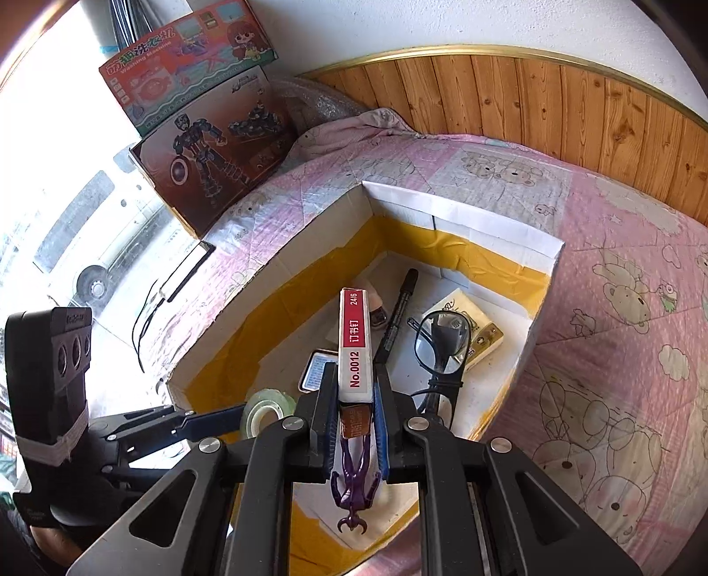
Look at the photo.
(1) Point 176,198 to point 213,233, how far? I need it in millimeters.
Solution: About 140 mm
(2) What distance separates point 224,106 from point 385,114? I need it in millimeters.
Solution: About 432 mm
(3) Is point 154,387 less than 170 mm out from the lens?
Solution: No
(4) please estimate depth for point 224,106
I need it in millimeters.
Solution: About 532 mm
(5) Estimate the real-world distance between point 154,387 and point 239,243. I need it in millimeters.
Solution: About 344 mm
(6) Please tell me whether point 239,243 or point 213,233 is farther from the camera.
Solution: Point 213,233
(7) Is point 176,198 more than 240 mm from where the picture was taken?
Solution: Yes
